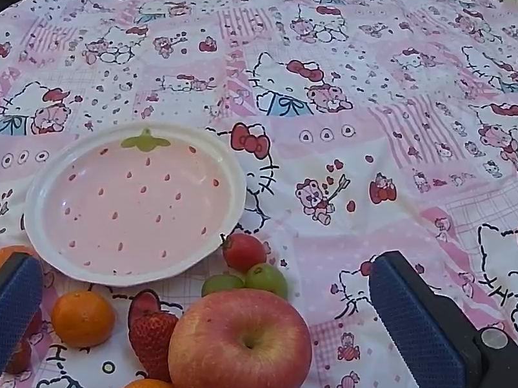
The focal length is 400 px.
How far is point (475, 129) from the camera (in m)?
0.362
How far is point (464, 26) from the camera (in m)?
0.576
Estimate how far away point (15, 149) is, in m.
0.410
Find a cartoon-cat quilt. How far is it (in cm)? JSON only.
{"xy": [415, 114], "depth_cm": 38.8}
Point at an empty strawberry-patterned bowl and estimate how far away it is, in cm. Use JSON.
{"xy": [134, 203], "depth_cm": 36.5}
